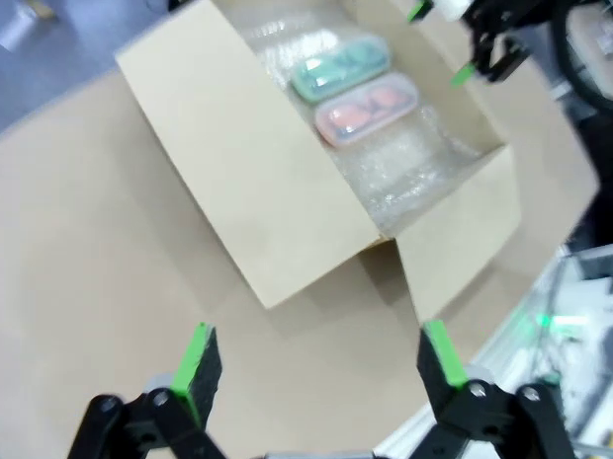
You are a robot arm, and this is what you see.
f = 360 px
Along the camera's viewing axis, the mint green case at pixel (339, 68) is 45.8cm out.
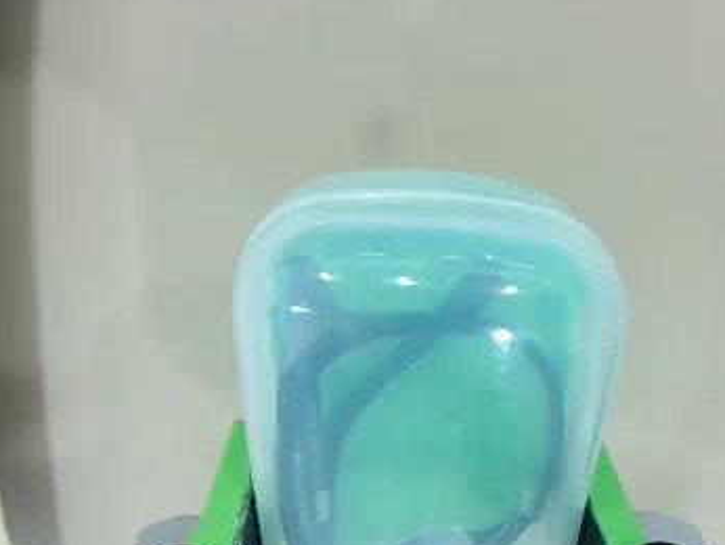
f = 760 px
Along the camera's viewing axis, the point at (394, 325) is 10.8cm out.
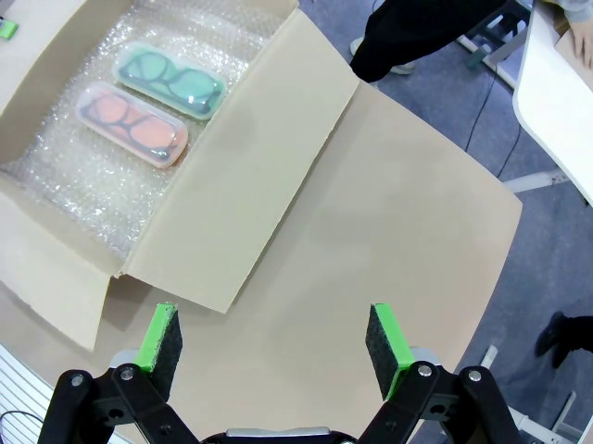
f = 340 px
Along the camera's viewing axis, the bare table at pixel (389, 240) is 42.5cm out.
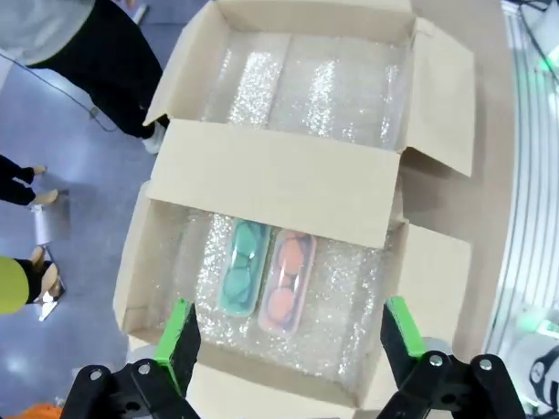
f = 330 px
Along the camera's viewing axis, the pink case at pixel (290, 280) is 50.6cm out.
